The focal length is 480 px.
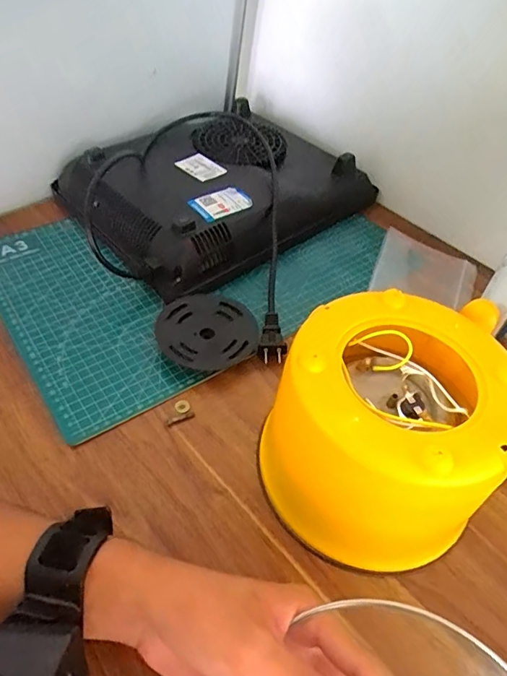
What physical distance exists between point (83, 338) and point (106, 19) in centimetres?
31.7

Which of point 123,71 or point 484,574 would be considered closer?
point 484,574

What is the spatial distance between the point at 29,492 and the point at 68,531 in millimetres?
101

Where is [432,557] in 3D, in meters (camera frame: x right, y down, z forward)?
(0.127, 0.155, 0.337)

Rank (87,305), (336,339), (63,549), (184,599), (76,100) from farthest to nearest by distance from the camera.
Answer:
1. (76,100)
2. (87,305)
3. (336,339)
4. (63,549)
5. (184,599)

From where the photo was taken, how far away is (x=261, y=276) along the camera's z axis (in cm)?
52.9

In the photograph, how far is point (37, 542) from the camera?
0.274 m

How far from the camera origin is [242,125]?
2.099ft

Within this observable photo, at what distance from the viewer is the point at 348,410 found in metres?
0.277

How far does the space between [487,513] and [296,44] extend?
0.691 m

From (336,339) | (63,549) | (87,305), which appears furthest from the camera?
(87,305)

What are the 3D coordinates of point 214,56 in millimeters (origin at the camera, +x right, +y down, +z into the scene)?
(-68, -495, 836)

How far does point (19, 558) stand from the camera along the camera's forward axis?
267 mm

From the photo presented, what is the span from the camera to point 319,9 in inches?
27.73

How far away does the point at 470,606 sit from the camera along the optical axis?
0.327 m

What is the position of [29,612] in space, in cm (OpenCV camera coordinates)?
(-12.0, 14.7, 25.5)

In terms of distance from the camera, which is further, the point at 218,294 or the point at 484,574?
the point at 218,294

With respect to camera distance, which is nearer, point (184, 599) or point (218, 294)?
point (184, 599)

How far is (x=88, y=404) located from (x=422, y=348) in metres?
0.283

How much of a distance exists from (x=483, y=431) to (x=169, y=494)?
0.226 m

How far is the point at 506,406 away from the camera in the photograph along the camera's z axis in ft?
0.949

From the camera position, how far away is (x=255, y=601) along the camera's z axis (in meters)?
0.244
